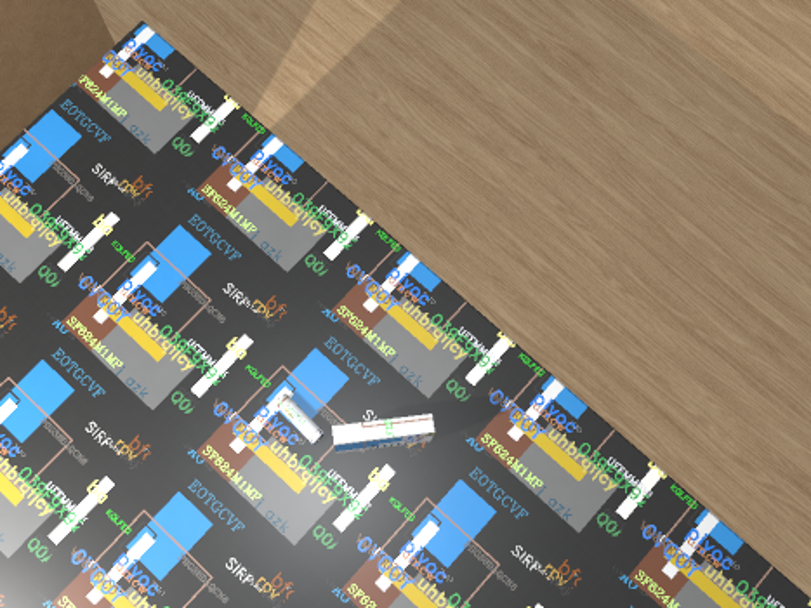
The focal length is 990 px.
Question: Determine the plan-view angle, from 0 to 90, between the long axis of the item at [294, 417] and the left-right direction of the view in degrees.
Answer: 45 degrees.

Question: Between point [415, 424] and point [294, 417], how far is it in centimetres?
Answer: 11.6cm.

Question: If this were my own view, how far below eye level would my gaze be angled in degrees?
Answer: 75 degrees.

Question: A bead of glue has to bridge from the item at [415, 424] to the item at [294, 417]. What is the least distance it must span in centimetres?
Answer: 0.8cm.

